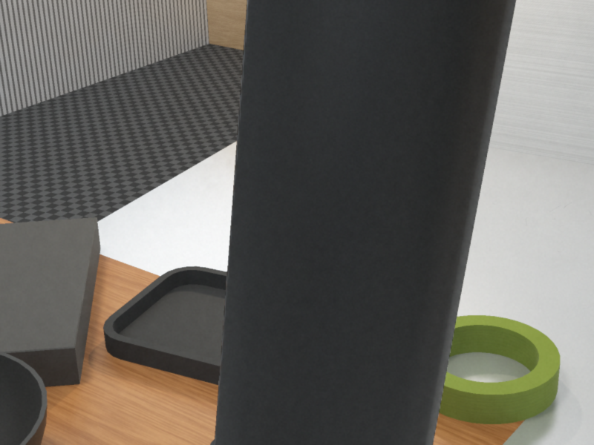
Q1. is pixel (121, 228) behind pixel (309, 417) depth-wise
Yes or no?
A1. yes

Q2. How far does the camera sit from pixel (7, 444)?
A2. 67.6cm

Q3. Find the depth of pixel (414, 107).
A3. 24.3cm

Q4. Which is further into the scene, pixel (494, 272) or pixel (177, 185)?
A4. pixel (177, 185)

